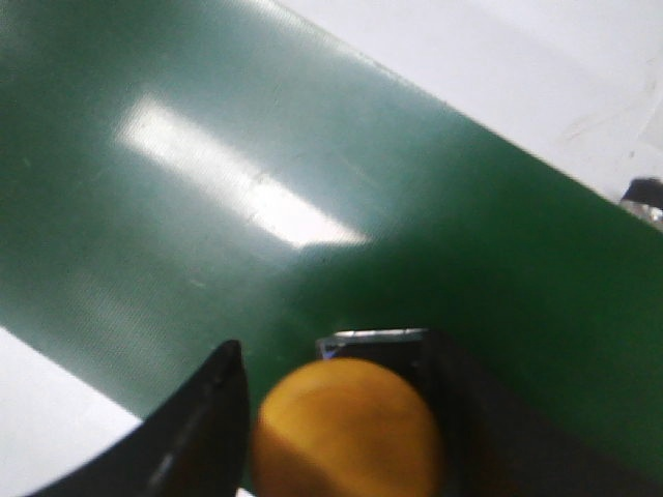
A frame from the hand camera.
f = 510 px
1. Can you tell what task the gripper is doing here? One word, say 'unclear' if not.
Unclear
2. Is the orange-yellow cap at (348, 435) at less than 20 centimeters from the camera? (Y/N)
Y
3. How do the spot at (391, 362) and the spot at (392, 208) compare, which is closer to the camera?
The spot at (391, 362)
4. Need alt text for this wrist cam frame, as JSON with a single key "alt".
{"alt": "Close-up of a dark green surface with a bright light reflection, pale areas at two corners, and a blurry orange rounded object between dark shapes at the bottom."}
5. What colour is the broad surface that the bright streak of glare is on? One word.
Green
6. Which one is deeper in the image, the spot at (382, 111) or the spot at (347, 430)?
The spot at (382, 111)
7. Of the two, the spot at (496, 250) and the spot at (525, 472), which one is farther back?
The spot at (496, 250)
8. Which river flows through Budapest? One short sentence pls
The Danube flows through Budapest.
